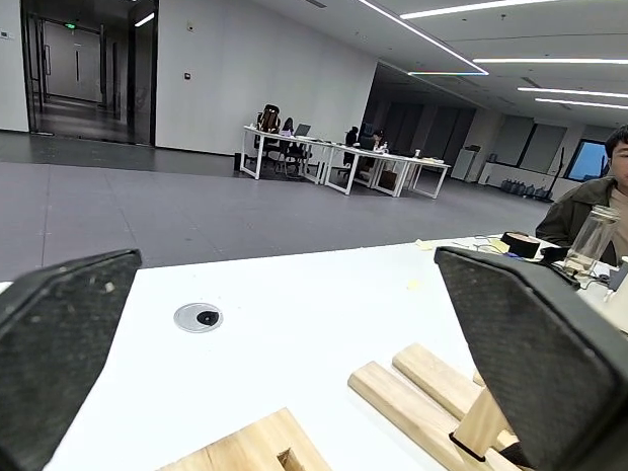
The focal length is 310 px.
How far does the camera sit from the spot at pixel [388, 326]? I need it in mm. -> 482 mm
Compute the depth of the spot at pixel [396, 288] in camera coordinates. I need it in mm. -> 621 mm
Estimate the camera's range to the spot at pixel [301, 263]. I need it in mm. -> 630 mm
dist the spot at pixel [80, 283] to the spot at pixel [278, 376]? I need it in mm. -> 303 mm
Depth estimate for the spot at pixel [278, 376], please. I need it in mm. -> 332 mm
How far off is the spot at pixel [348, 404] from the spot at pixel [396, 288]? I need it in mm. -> 337 mm
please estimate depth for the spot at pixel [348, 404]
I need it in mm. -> 319 mm
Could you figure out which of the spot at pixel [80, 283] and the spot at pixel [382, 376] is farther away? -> the spot at pixel [382, 376]
